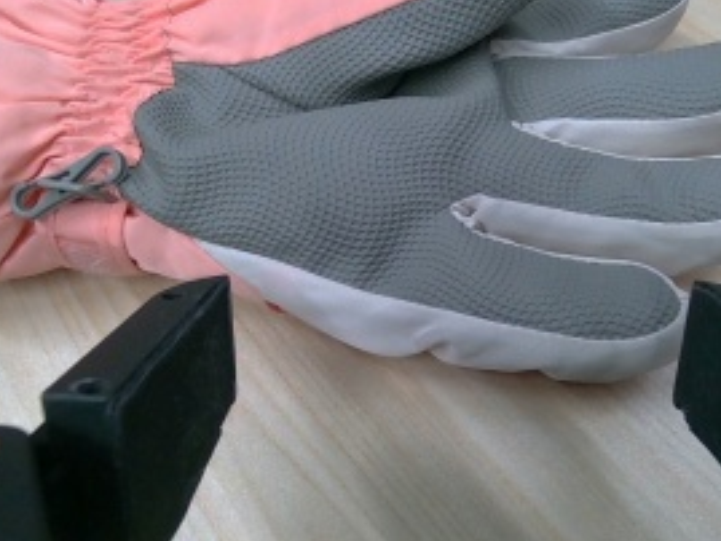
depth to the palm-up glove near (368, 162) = 12.5 centimeters
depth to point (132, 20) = 15.2 centimeters
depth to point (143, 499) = 7.1 centimeters
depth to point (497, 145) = 12.9 centimeters
